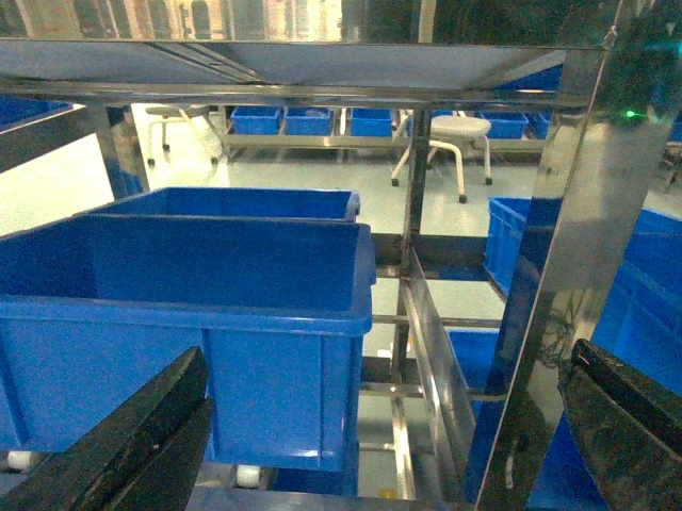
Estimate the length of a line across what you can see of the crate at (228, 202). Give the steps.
Physical size ≈ 48.4 cm
Endpoints: (124, 199), (360, 206)
Apparent size = √((360 − 124)² + (206 − 199)²) = 236 px
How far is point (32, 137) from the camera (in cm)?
79.0
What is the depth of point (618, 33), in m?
0.163
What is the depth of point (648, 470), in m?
0.077
